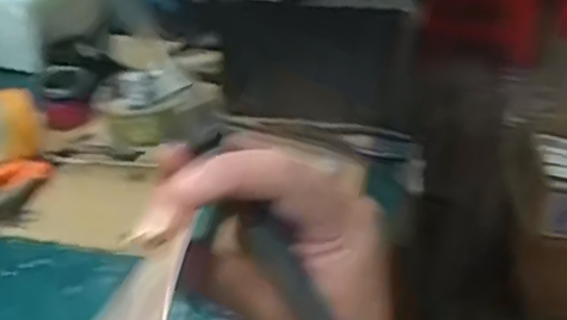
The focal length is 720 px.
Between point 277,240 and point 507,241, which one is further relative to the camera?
point 507,241

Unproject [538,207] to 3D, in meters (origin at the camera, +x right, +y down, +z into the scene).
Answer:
(0.456, 0.084, 1.281)

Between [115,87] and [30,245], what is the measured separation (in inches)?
6.59

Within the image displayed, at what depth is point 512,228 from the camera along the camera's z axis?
1315mm

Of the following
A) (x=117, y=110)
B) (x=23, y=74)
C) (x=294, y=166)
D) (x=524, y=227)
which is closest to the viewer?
(x=294, y=166)

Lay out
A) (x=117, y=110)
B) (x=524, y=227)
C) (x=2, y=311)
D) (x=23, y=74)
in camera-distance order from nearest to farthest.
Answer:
(x=2, y=311)
(x=117, y=110)
(x=23, y=74)
(x=524, y=227)

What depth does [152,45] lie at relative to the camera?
2.731ft

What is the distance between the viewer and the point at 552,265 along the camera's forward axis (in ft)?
4.529

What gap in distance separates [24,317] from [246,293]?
1.123ft

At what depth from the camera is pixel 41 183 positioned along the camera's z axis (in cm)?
65.9

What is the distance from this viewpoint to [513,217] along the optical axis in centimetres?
129.7

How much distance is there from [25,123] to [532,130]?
111.0 cm

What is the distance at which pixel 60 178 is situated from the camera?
26.30 inches

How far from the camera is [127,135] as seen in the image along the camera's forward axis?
698 millimetres

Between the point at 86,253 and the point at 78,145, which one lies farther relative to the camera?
the point at 78,145

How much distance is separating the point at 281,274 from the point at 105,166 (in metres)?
0.432

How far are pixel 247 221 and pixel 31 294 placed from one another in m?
0.368

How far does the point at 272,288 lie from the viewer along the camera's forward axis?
26.7cm

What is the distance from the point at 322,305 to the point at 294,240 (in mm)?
26

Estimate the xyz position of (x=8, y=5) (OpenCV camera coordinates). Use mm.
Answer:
(-295, -166, 766)

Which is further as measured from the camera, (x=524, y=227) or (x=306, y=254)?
(x=524, y=227)

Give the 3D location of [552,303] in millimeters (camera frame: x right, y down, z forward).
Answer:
(534, 286, 1434)

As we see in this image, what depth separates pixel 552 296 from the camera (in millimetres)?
1425
